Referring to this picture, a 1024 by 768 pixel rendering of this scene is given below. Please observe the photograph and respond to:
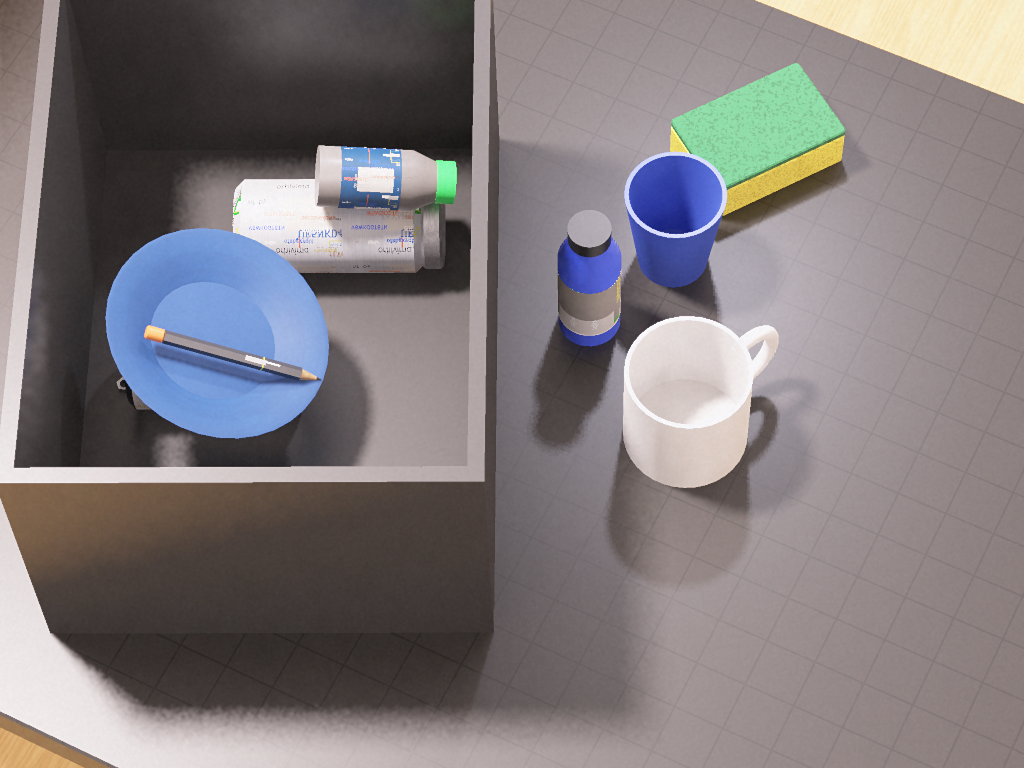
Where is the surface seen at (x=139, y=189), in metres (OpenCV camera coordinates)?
(-0.273, -0.142, 2.213)

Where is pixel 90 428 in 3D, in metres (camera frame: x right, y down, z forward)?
(-0.295, 0.031, 2.116)

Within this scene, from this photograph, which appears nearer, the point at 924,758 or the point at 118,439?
the point at 924,758

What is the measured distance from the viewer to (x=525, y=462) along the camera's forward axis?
2099 mm

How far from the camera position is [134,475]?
6.073 feet

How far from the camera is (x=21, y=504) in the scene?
1.875 meters

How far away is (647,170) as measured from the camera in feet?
6.970

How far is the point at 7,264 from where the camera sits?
2.187m

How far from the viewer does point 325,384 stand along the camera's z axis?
2129mm

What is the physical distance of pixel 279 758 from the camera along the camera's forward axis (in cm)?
199.4

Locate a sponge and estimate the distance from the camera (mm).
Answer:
[763, 135], 2180 mm

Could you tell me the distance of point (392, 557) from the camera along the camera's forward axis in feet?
6.354

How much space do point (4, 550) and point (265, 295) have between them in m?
0.250

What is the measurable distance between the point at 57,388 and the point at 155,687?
210mm

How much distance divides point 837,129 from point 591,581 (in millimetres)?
388

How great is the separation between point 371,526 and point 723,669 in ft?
0.913

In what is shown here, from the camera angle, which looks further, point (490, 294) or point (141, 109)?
point (141, 109)

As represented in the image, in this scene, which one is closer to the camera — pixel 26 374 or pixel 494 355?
pixel 26 374
